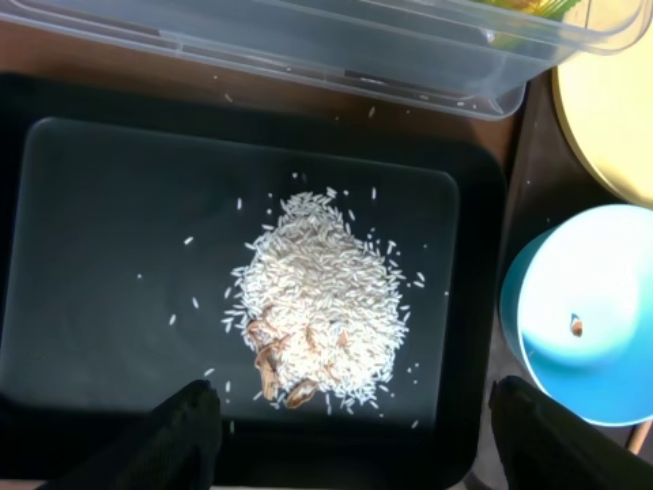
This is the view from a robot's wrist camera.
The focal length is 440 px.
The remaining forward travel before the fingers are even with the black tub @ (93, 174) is 16.2 centimetres.
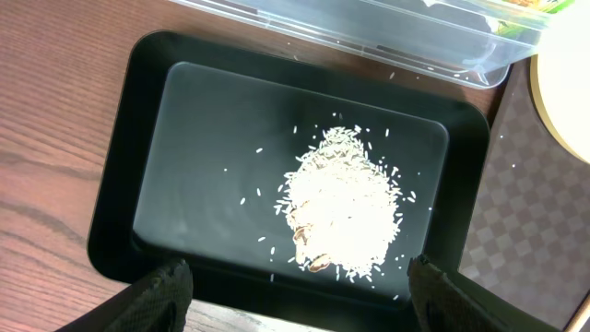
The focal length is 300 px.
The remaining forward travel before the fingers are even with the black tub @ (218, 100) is 18.1 centimetres.
